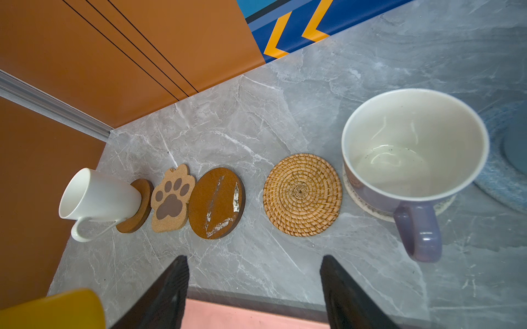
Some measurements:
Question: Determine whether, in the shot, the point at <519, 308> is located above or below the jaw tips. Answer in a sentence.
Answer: In the shot, the point at <519, 308> is below the jaw tips.

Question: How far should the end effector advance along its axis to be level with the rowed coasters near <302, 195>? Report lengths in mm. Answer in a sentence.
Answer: Ignoring sideways offset, the rowed coasters near <302, 195> is ahead of the fingertips along the approach axis by 139 millimeters.

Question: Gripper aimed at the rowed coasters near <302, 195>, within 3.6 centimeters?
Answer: No.

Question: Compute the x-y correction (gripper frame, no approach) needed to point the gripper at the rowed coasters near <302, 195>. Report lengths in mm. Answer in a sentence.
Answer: The alignment correction needed for the rowed coasters near <302, 195> in the gripper's frame is 63 millimeters right and 64 millimeters down.

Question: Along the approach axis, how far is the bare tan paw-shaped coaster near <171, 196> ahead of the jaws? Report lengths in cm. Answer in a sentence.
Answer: Counting only the direction the gripper points, the bare tan paw-shaped coaster near <171, 196> is ahead of the jaw tips by 23.3 centimeters.

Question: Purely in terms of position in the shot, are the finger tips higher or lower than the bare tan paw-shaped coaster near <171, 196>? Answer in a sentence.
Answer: In the shot, the finger tips appear lower than the bare tan paw-shaped coaster near <171, 196>.

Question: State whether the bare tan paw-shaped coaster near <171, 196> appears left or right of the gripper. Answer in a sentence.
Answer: Compared with the jaws, the bare tan paw-shaped coaster near <171, 196> is off to the left.

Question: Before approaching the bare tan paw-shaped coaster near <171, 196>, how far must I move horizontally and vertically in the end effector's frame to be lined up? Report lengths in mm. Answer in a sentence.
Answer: In the gripper's own frame, pointing the fingers straight at the bare tan paw-shaped coaster near <171, 196> calls for a shift of 164 millimeters left and 135 millimeters down.

